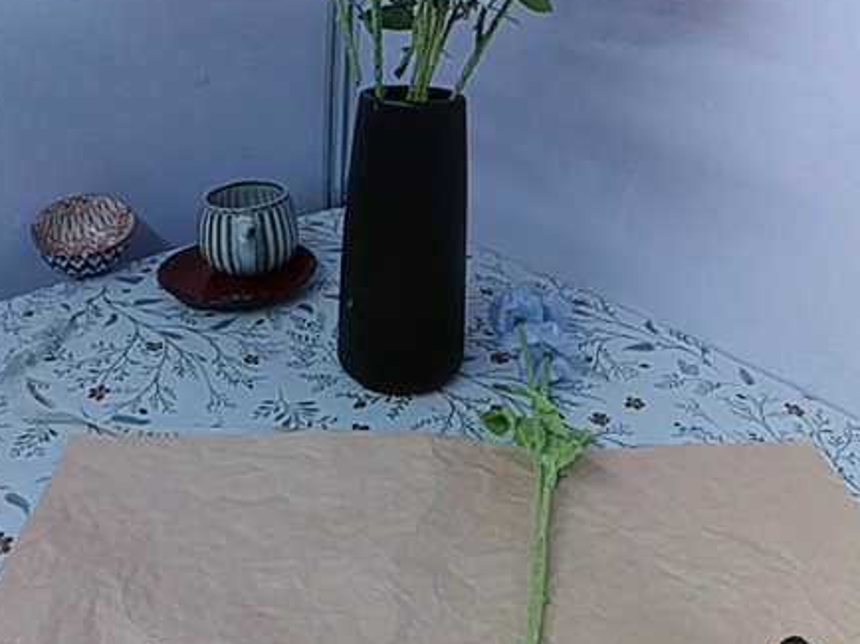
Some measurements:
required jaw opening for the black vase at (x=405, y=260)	8.5 cm
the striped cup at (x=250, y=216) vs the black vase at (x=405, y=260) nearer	the black vase
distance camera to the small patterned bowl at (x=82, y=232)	65.7 cm
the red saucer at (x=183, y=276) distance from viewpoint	61.5 cm
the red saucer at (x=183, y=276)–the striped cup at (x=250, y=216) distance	9.8 cm
